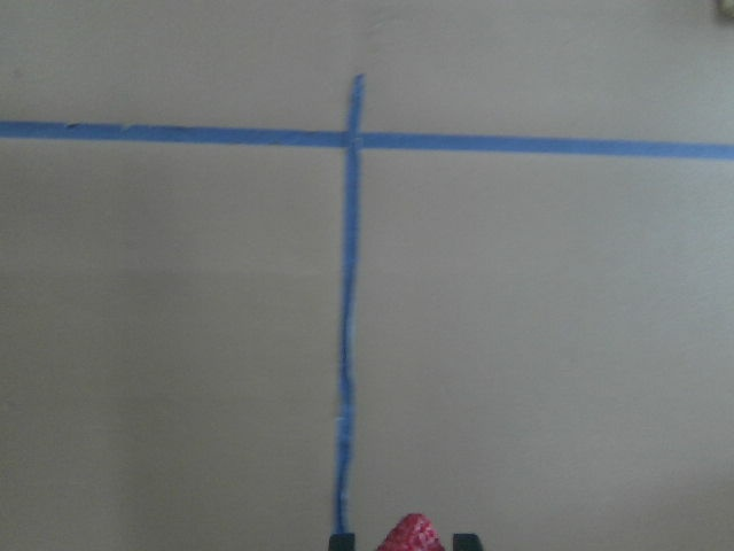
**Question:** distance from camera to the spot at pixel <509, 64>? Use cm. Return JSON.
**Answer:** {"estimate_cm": 32.9}

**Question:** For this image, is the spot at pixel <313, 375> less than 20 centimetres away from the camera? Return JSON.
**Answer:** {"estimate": false}

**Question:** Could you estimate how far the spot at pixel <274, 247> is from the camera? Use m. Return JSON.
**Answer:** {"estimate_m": 0.315}

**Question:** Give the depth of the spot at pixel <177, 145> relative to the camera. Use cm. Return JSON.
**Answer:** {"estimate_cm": 31.0}

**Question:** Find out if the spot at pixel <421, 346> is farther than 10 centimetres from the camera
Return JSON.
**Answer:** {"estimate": true}

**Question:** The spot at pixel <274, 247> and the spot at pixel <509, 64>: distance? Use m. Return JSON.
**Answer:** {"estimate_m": 0.182}

